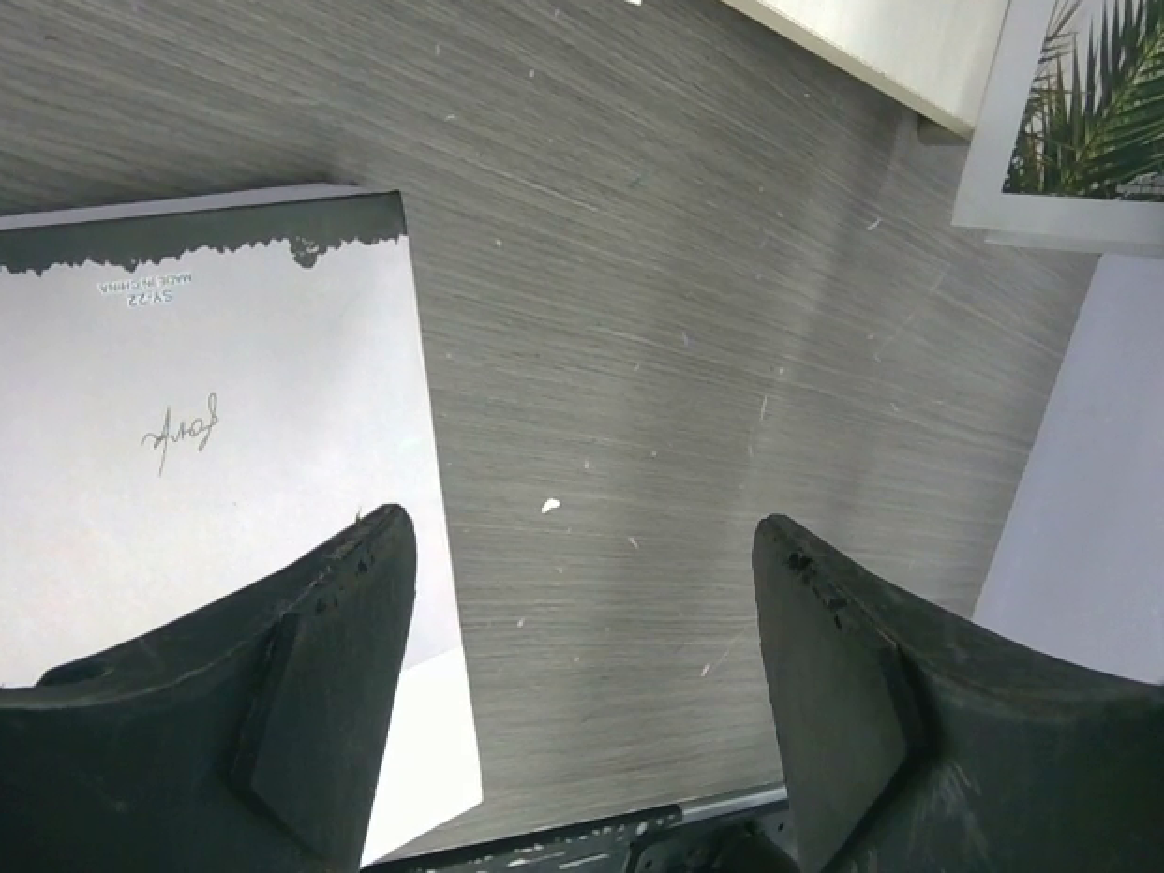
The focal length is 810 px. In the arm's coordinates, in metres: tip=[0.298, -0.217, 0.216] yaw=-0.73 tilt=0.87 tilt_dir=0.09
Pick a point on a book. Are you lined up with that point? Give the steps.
Book: pixel (117, 384)
Spot straight below the gripper: (283, 379)
Offset right in the picture ≈ -0.049 m
Offset up in the picture ≈ 0.005 m
Picture right, in the arm's axes = (cos(yaw), sin(yaw)) = (cos(-0.73), sin(-0.73)) = (0.745, -0.667)
Picture up, in the arm's axes = (-sin(yaw), cos(yaw)) = (0.667, 0.745)
Move = offset right * picture right + offset up * picture up = -0.049 * (0.745, -0.667) + 0.005 * (0.667, 0.745) = (-0.033, 0.036) m
Goal = tip + move = (0.298, -0.217) + (-0.033, 0.036) = (0.265, -0.181) m
Distance to move = sqrt((-0.033)^2 + 0.036^2) = 0.049 m
Lined up (within 0.02 m)? 0.049 >= 0.02, so no
